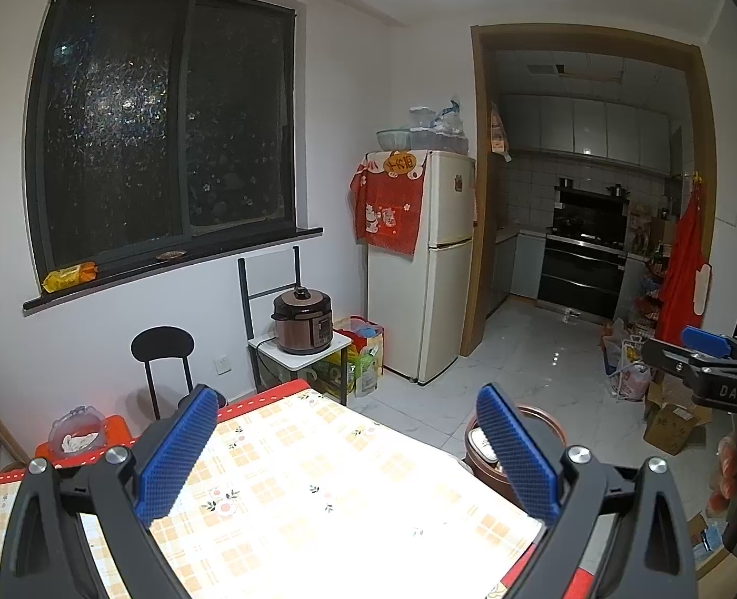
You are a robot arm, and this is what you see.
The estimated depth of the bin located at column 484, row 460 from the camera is 0.58 m.
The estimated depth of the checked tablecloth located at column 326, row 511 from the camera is 0.44 m.
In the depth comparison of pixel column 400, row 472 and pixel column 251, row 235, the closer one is pixel column 400, row 472.
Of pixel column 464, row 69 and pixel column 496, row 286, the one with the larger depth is pixel column 496, row 286.
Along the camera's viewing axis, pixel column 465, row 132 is 1.80 m out.
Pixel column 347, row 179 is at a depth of 1.90 m.
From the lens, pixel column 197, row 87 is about 1.15 m away.
